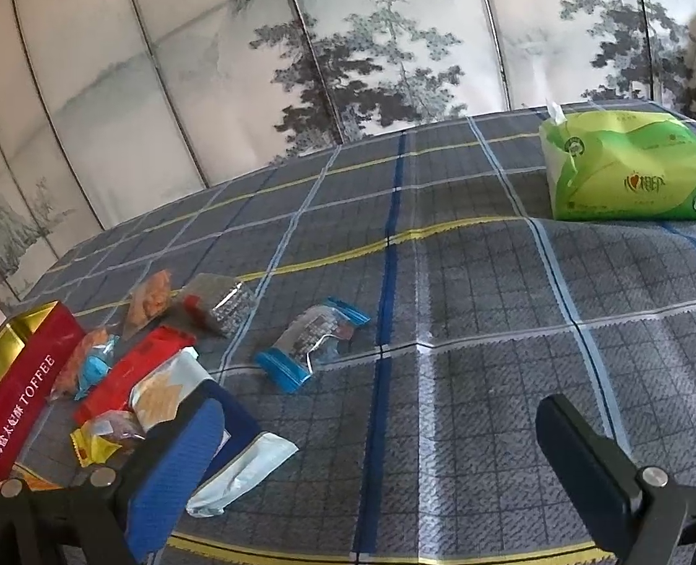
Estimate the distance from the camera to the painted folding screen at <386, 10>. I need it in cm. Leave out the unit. 80.1
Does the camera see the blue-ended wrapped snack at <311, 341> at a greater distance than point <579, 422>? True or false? True
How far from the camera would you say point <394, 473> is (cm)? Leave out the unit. 14.1
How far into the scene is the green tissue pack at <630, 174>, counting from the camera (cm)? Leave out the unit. 19.6
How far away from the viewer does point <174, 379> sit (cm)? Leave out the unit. 21.4
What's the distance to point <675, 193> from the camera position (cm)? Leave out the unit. 18.3
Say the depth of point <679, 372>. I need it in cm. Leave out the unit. 12.1
